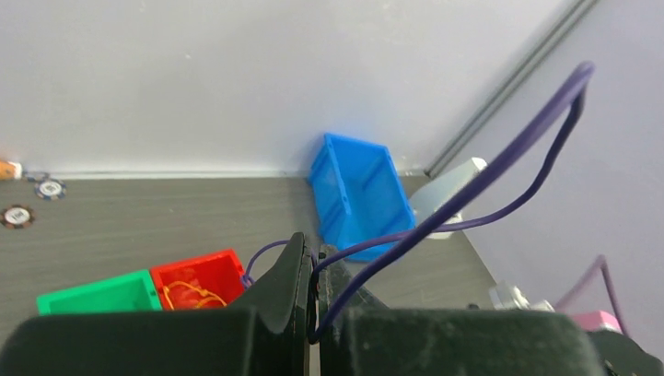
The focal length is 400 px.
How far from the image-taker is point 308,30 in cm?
61.8

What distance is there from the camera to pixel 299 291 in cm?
9.1

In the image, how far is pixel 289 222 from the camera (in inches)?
30.04

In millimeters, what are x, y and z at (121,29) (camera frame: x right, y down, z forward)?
(-269, -202, 502)

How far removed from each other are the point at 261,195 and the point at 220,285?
22.8 centimetres

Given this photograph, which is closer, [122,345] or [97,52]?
[122,345]

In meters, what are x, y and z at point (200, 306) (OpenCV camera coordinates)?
(-0.194, 0.174, 0.573)

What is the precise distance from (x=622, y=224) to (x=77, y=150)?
969 millimetres

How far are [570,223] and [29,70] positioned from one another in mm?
972

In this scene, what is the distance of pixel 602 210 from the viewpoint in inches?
30.97

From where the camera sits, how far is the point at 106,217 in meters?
0.605

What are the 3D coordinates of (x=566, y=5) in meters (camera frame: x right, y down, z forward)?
(0.469, -0.364, 0.811)

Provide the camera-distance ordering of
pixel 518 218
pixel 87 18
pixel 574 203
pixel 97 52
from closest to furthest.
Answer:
pixel 87 18, pixel 97 52, pixel 574 203, pixel 518 218

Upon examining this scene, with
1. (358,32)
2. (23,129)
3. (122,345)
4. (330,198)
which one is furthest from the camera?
(330,198)

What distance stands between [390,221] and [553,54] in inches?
19.80

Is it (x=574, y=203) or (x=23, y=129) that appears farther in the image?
(x=574, y=203)

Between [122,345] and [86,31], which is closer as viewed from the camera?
[122,345]

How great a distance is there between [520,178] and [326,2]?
60.6 centimetres

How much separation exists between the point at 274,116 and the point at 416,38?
289 mm

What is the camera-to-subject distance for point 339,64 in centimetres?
69.4

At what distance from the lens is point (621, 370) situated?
35.7cm

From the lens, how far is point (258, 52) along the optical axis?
610 mm

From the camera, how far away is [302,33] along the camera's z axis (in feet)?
2.026
